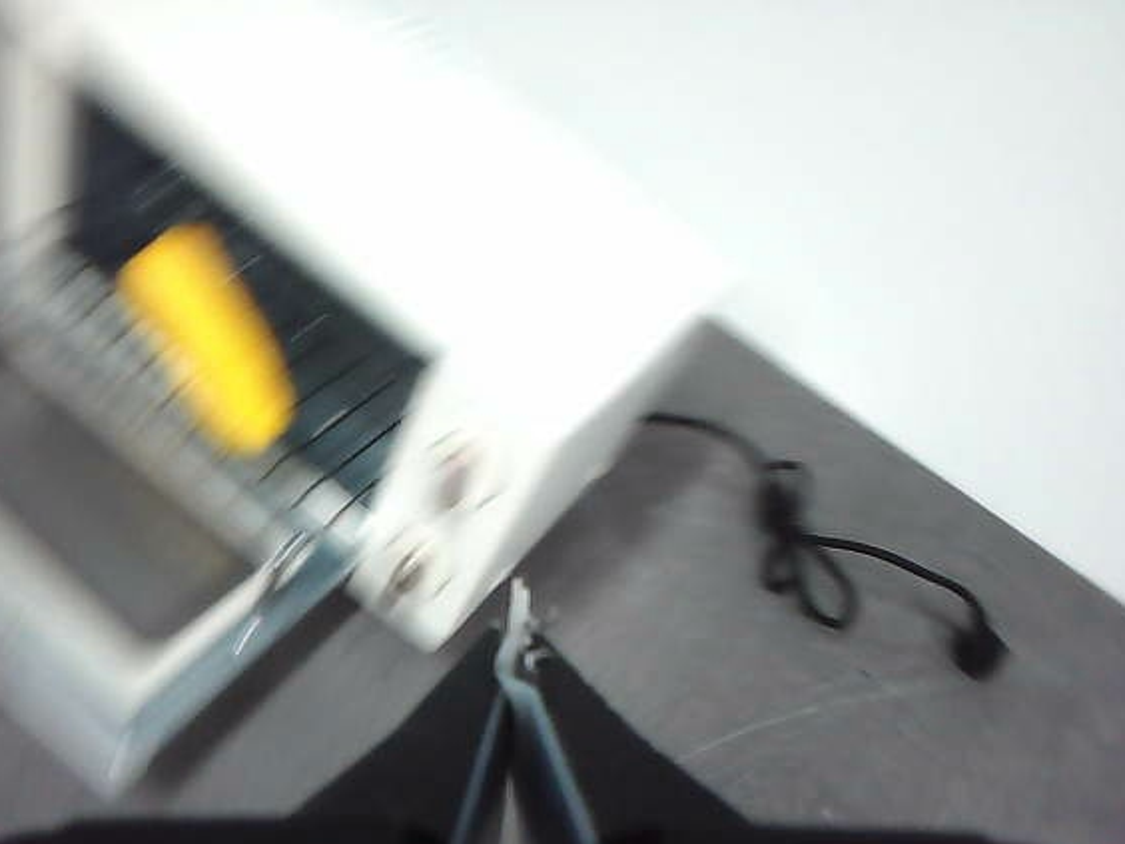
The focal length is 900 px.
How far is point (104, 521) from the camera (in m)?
0.491
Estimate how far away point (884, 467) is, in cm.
82.2
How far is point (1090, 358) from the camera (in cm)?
73.0
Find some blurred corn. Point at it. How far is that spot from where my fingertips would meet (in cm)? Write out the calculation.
Where the fingertips would meet: at (513, 649), depth: about 13.4 cm
Blurred corn: at (210, 334), depth: about 45.9 cm
Ahead = object depth - fingertip depth = 45.9 - 13.4 = 32.5 cm
Right of the fingertips: about -15.5 cm
Down from the fingertips: about -9.8 cm
Distance = sqrt(ahead^2 + right^2 + down^2) = sqrt(32.5^2 + (-15.5)^2 + (-9.8)^2) = 37.3 cm
